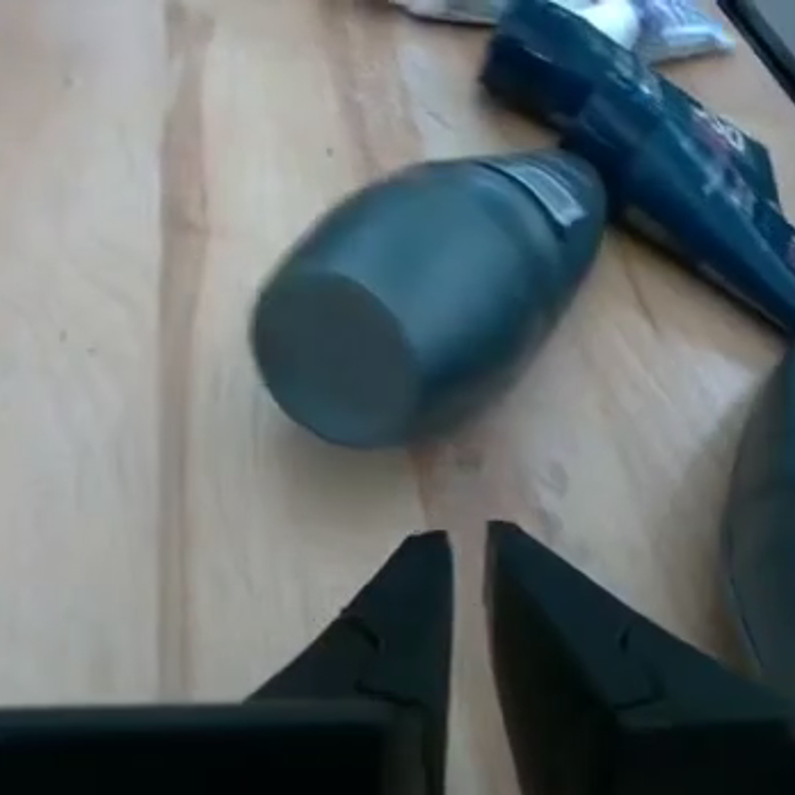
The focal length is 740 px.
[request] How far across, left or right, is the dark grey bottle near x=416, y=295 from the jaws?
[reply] Left: 0.7 centimeters
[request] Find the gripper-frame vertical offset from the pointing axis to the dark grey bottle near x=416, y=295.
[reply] Up: 3.4 centimeters
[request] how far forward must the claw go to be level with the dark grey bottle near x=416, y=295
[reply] 1.9 centimeters
